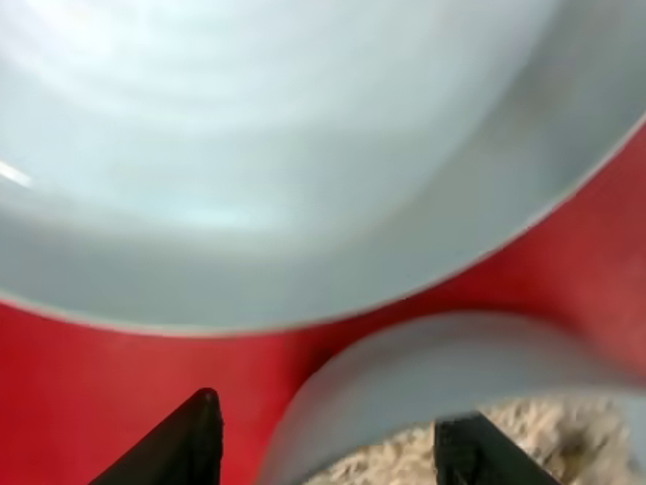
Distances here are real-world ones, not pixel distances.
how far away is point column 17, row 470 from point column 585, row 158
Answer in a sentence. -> My estimate is 15.7cm.
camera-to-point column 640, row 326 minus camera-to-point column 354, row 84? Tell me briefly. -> About 2.6cm further away.
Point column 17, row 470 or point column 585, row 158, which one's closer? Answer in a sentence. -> Point column 585, row 158 is nearer.
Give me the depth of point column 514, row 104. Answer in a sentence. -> Its depth is about 9.3cm.
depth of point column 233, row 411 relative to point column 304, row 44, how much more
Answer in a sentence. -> It's 3.5cm farther away.
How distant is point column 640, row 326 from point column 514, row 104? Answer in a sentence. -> That's roughly 6.9cm.
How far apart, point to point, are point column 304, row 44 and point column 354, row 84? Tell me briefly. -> Just about 1.2cm.
